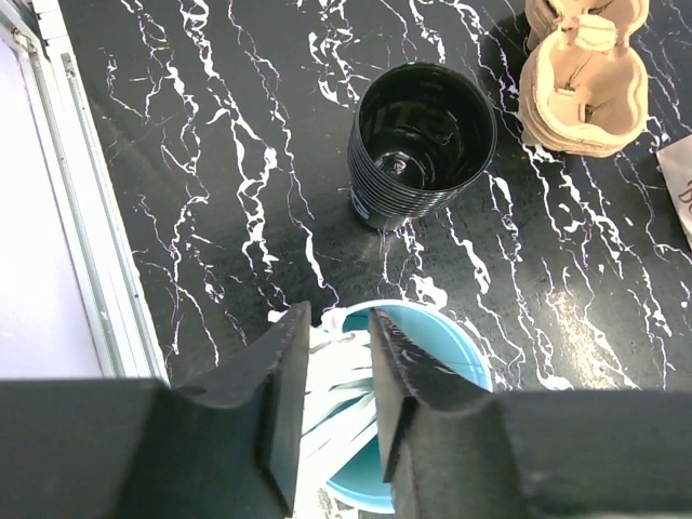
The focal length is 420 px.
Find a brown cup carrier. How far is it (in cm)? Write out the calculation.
Pixel: (585, 80)
Edges: (520, 78), (647, 78)
Size in the image = 647 - 520 = 127 px
Physical size ≈ 11.0 cm
Depth = focal length · physical size / size in the image = 420 · 11.0 / 127 = 36.4 cm
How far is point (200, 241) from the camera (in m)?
0.371
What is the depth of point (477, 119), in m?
0.273
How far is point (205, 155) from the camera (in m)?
0.386
